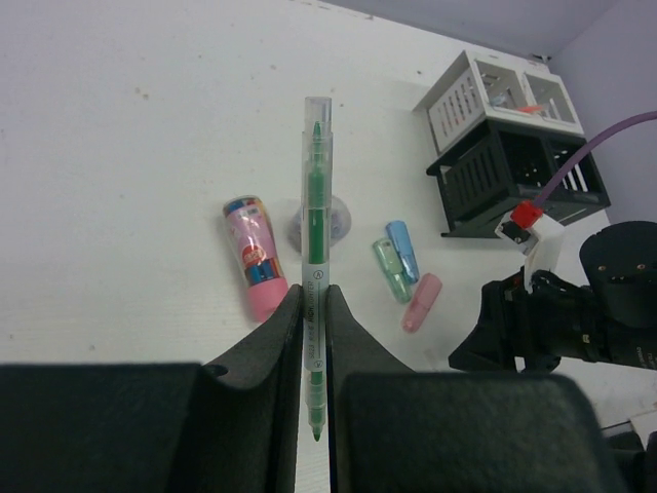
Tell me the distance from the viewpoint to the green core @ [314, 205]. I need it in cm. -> 11.8
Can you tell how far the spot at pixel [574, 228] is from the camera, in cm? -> 69.9
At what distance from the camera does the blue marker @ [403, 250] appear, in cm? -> 51.5
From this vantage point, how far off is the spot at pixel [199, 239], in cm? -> 42.9
